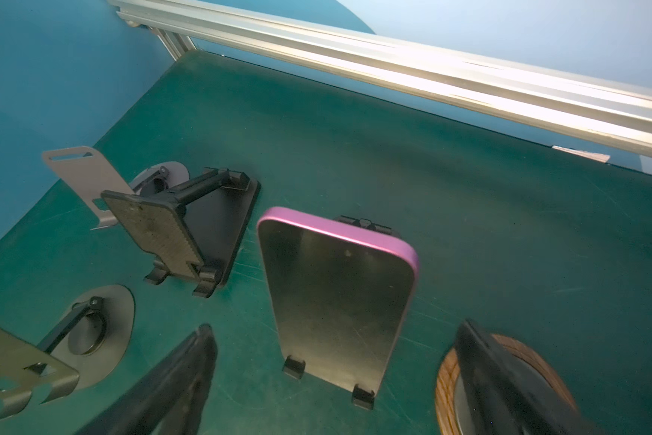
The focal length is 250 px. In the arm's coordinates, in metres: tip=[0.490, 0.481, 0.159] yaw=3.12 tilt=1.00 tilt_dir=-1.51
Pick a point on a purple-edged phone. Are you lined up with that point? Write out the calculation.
Purple-edged phone: at (342, 271)
Going straight down, the gripper lands at: (341, 340)
Gap right in the image ≈ 0.006 m
Gap up in the image ≈ 0.023 m
Image right, in the arm's axes = (cos(yaw), sin(yaw)) = (cos(3.12), sin(3.12)) = (-1.000, 0.022)
Image up, in the arm's axes = (-sin(yaw), cos(yaw)) = (-0.022, -1.000)
Move = gap right * image right + gap up * image up = 0.006 * (-1.000, 0.022) + 0.023 * (-0.022, -1.000) = (-0.007, -0.023) m
Target = tip + move = (0.490, 0.481) + (-0.007, -0.023) = (0.483, 0.458) m
Distance to move = sqrt((-0.007)^2 + (-0.023)^2) = 0.024 m
Lined up (within 0.02 m)? 0.024 >= 0.02, so no
